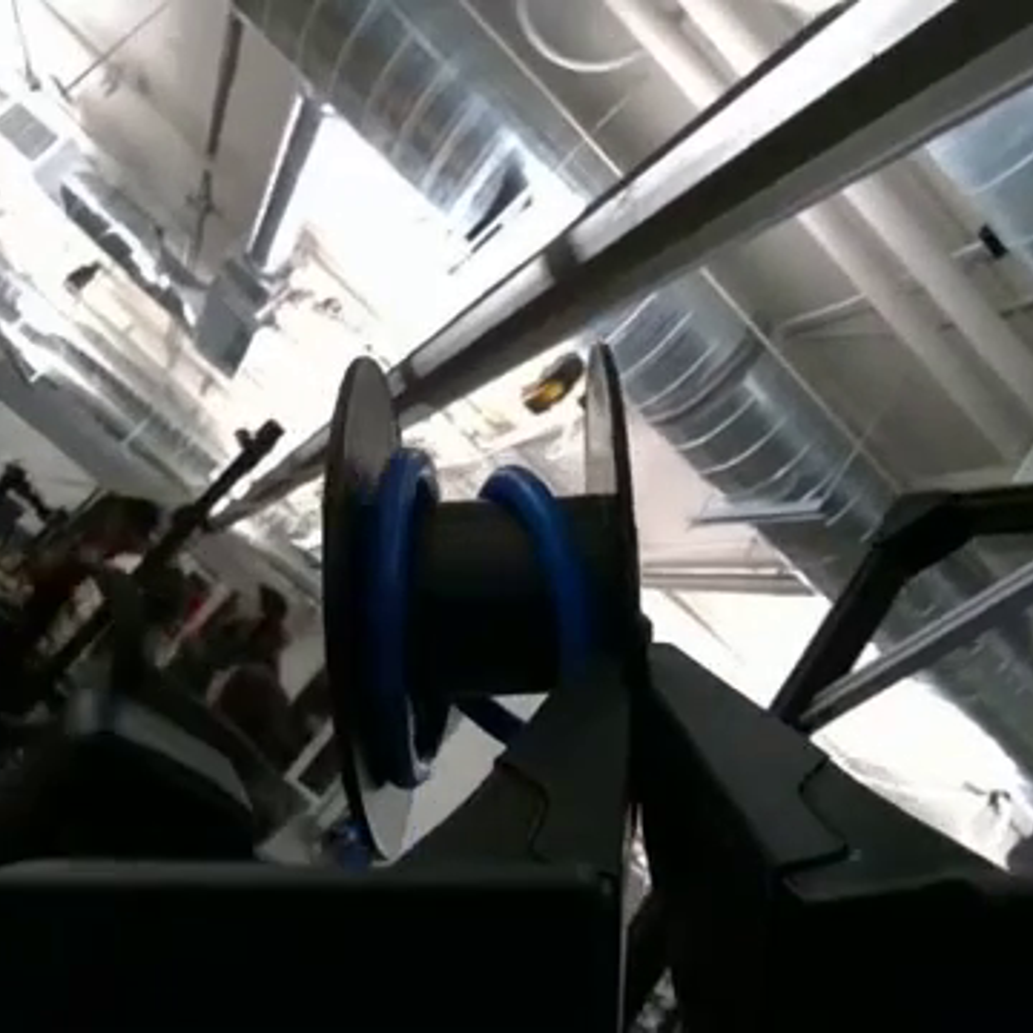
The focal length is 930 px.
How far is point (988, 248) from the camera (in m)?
2.211
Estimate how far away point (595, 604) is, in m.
0.119
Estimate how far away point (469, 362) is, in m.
2.725
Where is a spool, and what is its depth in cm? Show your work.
Pixel: (460, 618)
Edges: (324, 611), (637, 594)
Span in pixels = √((637 − 324)² + (611 − 594)²) = 313 px
Actual span ≈ 3.9 cm
Depth = focal length × actual span / span in pixels = 930 × 3.9 / 313 = 11.6 cm
